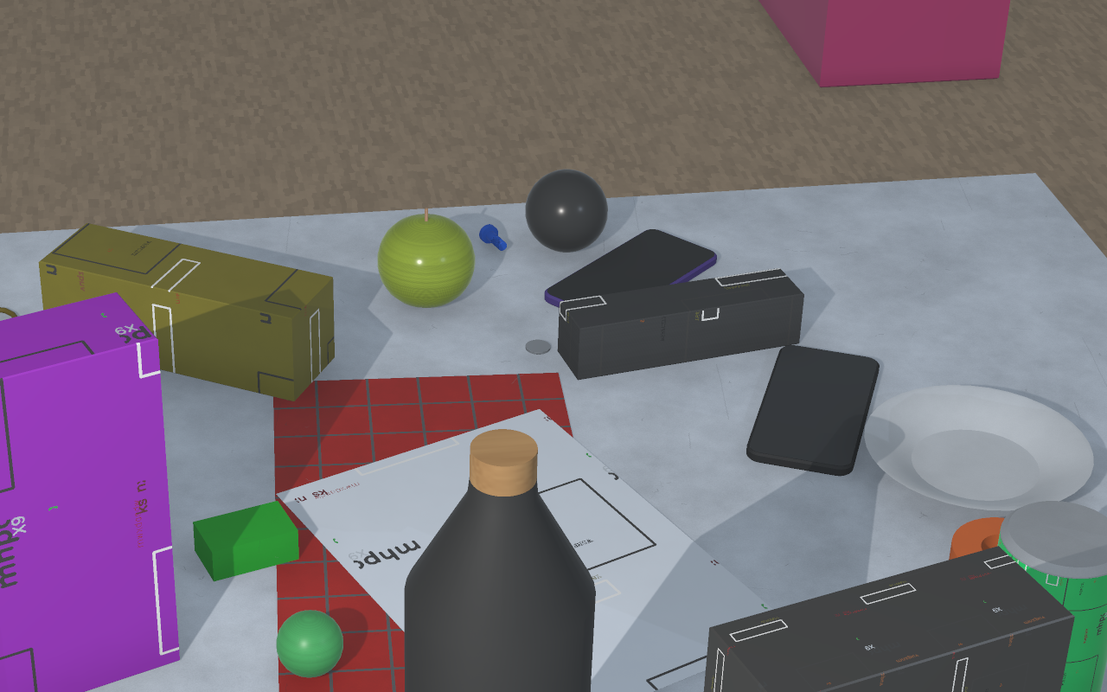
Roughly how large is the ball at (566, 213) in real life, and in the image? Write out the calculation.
True size ~ 6.5 cm
Endpoints: (566, 169), (566, 252)
Size in pixels = 252 - 169 = 83 px
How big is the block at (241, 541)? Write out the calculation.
True size ~ 6.5 cm
Endpoints: (196, 553), (296, 527)
Size in pixels = sqrt((296 - 196)**2 + (553 - 527)**2) = 103 px
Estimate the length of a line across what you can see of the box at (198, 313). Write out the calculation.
True size ~ 21.8 cm
Endpoints: (40, 279), (333, 343)
Size in pixels = sqrt((333 - 40)**2 + (343 - 279)**2) = 300 px
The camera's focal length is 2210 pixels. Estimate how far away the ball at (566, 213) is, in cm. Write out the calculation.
Depth = focal length * true size / size in pixels = 2210 * 6.5 / 83 = 173.1 cm
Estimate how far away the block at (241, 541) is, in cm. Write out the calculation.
Depth = focal length * true size / size in pixels = 2210 * 6.5 / 103 = 139.5 cm
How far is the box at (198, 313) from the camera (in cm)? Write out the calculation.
Depth = focal length * true size / size in pixels = 2210 * 21.8 / 300 = 160.6 cm
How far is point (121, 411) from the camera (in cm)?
121.9
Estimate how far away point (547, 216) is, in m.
1.745
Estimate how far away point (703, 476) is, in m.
1.514
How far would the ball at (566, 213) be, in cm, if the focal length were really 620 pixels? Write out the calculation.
Depth = focal length * true size / size in pixels = 620 * 6.5 / 83 = 48.6 cm
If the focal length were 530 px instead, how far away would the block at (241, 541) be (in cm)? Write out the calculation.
Depth = focal length * true size / size in pixels = 530 * 6.5 / 103 = 33.4 cm
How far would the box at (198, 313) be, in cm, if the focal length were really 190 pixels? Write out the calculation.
Depth = focal length * true size / size in pixels = 190 * 21.8 / 300 = 13.8 cm
